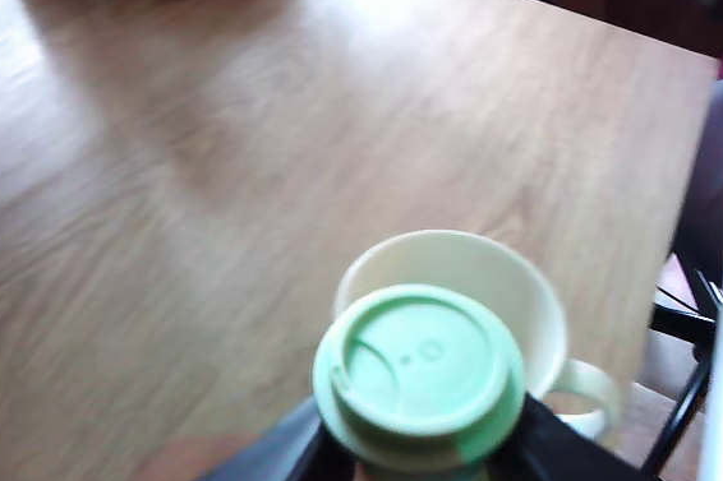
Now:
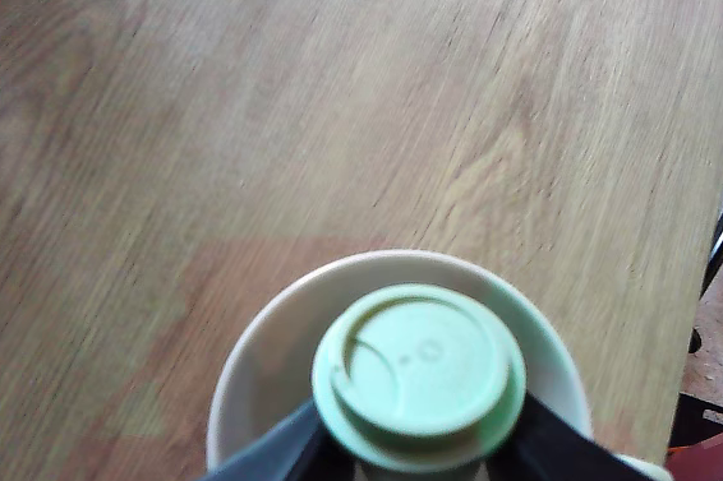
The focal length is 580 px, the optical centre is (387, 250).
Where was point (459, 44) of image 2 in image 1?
[481, 160]
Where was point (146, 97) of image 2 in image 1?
[261, 165]
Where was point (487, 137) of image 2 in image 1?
[498, 218]
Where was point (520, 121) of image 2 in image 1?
[521, 212]
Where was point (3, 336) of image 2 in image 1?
[144, 299]
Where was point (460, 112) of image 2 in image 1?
[480, 201]
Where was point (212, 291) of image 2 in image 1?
[297, 290]
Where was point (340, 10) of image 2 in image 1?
[400, 130]
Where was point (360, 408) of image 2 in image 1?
moved
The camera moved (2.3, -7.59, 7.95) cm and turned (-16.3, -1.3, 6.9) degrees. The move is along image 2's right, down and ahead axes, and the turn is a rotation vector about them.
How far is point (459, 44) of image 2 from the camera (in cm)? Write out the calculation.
Same point in image 1: (481, 160)
Lens distortion: small
Without the rotation = (481, 160) rotated by (16.3, 1.3, -6.9) degrees = (481, -35)
Disparity in y = -35 - 44 = -79 px
Pixels from centre = -35 - 250 = -285 px
Depth = (focal length * move down - pixels from centre * move ahead) / disparity = (580 * (-7.59) - (-285) * 7.95) / (-79) = (-4402.2 - (-2265.75)) / (-79) = -2136.45 / (-79) = 27.0 cm
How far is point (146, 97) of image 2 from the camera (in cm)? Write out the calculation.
Same point in image 1: (261, 165)
Lens distortion: small
Without the rotation = (261, 165) rotated by (16.3, 1.3, -6.9) degrees = (244, 2)
Disparity in x = 244 - 146 = 98 px
Pixels from centre = 244 - 387 = -143 px
Depth = (focal length * move right - pixels from centre * move ahead) / disparity = (580 * 2.3 - (-143) * 7.95) / 98 = (1334 - (-1136.85)) / 98 = 2470.85 / 98 = 25.2 cm
